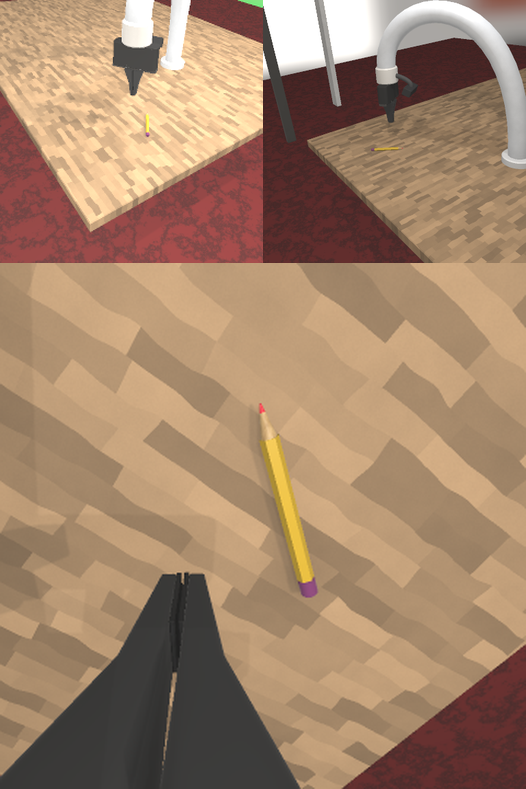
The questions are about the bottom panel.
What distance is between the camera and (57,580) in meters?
0.201

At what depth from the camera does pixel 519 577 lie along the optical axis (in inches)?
9.39

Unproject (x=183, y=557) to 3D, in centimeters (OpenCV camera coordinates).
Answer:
(-4.3, 1.6, 20.5)

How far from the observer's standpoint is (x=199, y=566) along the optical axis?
0.209 metres

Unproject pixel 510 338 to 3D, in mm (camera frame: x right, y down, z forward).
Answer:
(102, -79, 183)

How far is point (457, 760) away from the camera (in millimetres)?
1496

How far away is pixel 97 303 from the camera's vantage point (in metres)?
0.152

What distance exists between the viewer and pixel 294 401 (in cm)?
18.0

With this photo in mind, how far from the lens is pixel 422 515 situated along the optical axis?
0.701 ft

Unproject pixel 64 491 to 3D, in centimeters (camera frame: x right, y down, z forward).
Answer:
(-9.6, -1.7, 18.2)

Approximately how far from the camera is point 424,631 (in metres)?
0.247

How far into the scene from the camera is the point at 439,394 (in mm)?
189
